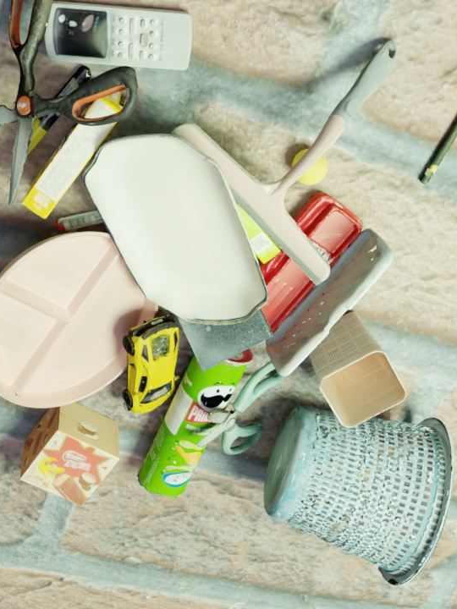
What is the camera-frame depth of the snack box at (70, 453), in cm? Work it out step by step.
Edge pixels: (90, 409), (52, 493)
Physical span parallel to the image plane ≈ 12.1 cm
Span in the image = √((90 - 52)² + (493 - 409)²) = 92 px
Focal length ≈ 780 px
Depth = focal length · physical span / span in the image = 780 · 12.1 / 92 = 102.6 cm
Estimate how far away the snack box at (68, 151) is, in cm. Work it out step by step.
Edge pixels: (119, 92), (32, 212)
Physical span parallel to the image plane ≈ 15.5 cm
Span in the image = √((119 - 32)² + (212 - 92)²) = 148 px
Depth = focal length · physical span / span in the image = 780 · 15.5 / 148 = 81.7 cm
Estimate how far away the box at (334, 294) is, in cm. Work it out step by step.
Edge pixels: (380, 237), (270, 362)
Physical span parallel to the image plane ≈ 19.8 cm
Span in the image = √((380 - 270)² + (362 - 237)²) = 167 px
Depth = focal length · physical span / span in the image = 780 · 19.8 / 167 = 92.5 cm
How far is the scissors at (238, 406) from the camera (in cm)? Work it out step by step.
Edge pixels: (269, 362), (231, 455)
Physical span parallel to the image plane ≈ 13.1 cm
Span in the image = √((269 - 231)² + (455 - 362)²) = 100 px
Depth = focal length · physical span / span in the image = 780 · 13.1 / 100 = 102.2 cm
